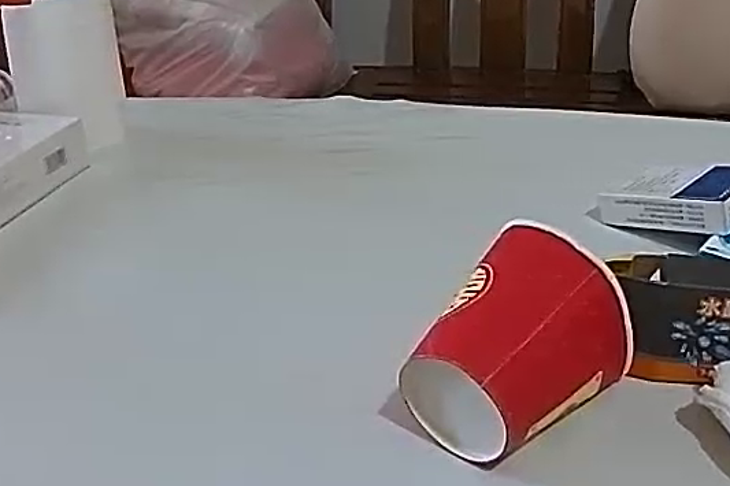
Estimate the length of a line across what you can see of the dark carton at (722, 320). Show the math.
Actual size ~ 4.5 cm
Edge pixels: (721, 363), (725, 260)
Apparent size = sqrt((725 - 721)**2 + (363 - 260)**2) = 103 px
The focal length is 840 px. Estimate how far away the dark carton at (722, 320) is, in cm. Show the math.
Depth = focal length * actual size / apparent size = 840 * 4.5 / 103 = 36.7 cm
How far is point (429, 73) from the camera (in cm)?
142.9
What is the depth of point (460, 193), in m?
0.540
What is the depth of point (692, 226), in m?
0.457
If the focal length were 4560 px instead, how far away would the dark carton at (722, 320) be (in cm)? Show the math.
Depth = focal length * actual size / apparent size = 4560 * 4.5 / 103 = 199.2 cm
